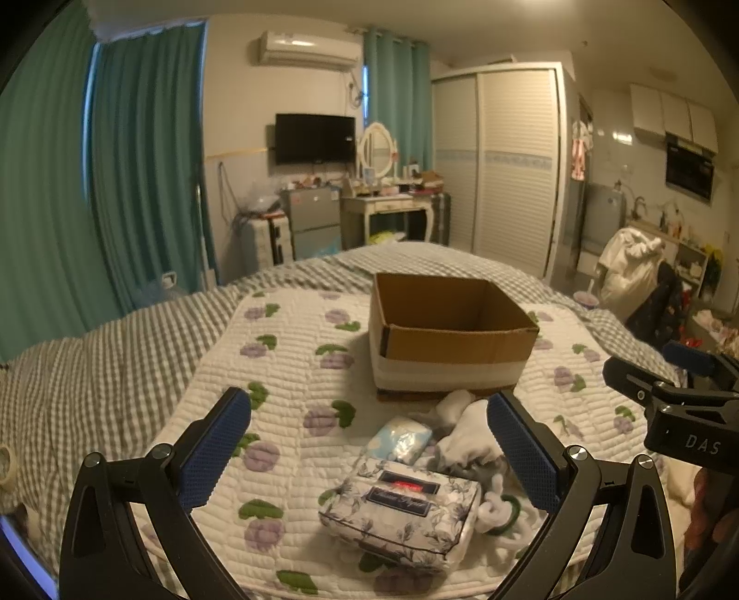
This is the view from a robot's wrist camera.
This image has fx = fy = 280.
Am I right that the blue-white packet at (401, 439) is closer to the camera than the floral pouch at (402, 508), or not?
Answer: no
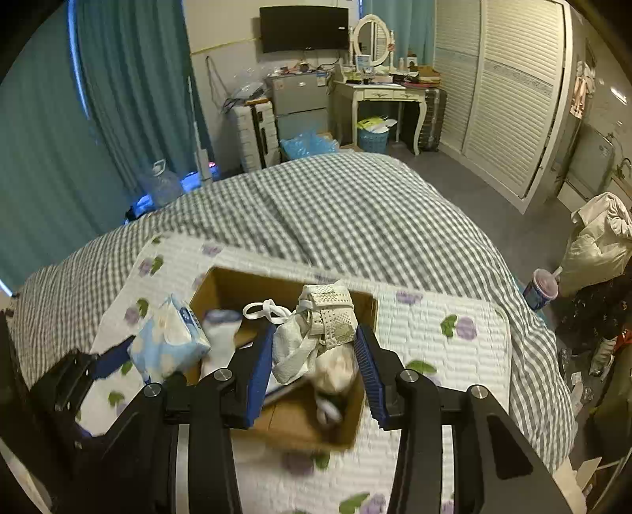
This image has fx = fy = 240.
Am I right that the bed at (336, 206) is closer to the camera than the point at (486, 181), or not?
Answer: yes
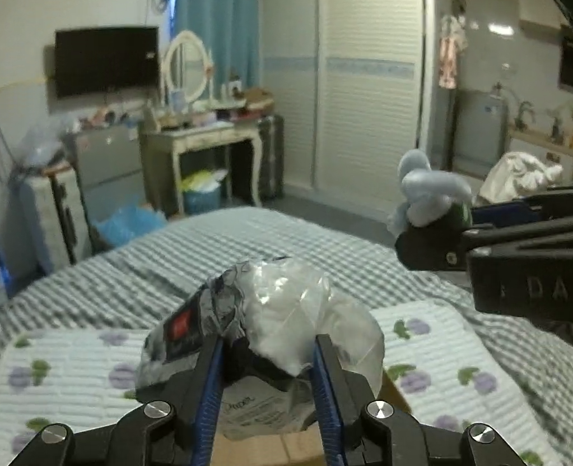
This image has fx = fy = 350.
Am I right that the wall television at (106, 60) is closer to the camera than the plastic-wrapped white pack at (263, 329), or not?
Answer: no
